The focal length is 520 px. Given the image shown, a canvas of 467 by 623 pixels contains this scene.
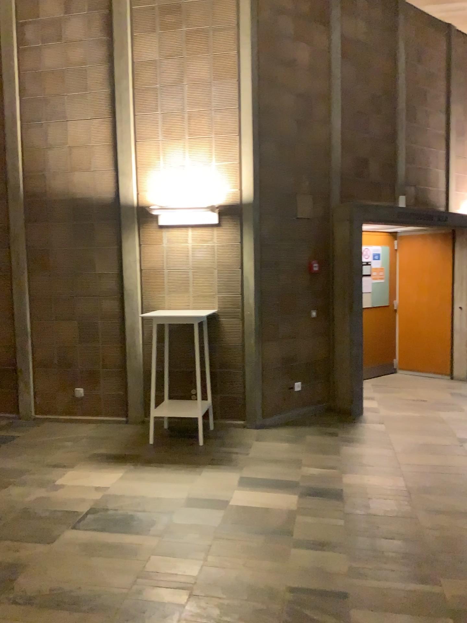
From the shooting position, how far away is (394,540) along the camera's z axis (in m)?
2.95

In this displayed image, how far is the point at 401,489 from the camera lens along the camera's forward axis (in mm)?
3625

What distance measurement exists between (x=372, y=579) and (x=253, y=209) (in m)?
3.31

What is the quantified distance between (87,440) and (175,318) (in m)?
1.36

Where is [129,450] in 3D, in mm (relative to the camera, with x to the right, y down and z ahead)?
(-893, 1254, 4449)

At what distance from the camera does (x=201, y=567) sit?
2.71m

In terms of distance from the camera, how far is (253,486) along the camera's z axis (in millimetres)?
3697

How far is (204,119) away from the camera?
195 inches

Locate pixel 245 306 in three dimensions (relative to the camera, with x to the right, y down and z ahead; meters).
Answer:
(0.13, 0.02, 4.95)

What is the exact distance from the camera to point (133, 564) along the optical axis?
2.74m

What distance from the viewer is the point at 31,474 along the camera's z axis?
3951mm

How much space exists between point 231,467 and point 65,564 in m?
1.58

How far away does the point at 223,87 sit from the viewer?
4.91m

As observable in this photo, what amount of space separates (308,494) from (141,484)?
1.20 metres

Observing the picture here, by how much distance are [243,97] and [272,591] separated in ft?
13.5

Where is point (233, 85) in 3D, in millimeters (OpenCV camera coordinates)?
(9, -2083, 4902)

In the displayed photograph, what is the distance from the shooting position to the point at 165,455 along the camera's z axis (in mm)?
4340
